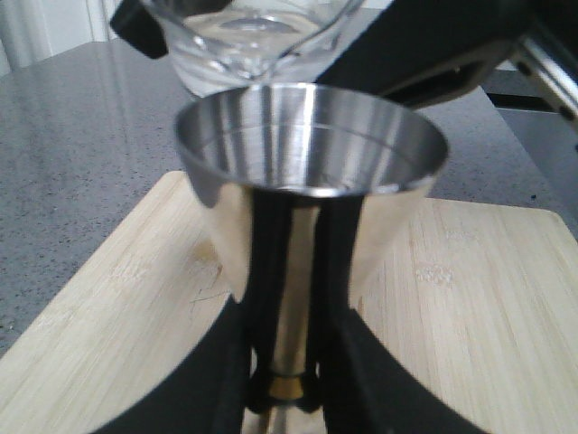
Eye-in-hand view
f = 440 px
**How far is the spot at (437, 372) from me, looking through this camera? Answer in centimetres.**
18.9 centimetres

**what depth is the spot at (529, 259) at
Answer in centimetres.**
25.6 centimetres

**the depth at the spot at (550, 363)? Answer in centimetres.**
19.5 centimetres

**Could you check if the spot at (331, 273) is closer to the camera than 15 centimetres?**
yes

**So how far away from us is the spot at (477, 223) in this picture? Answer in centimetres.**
28.7 centimetres

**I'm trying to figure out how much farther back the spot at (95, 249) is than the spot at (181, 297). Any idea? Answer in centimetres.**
6.0 centimetres

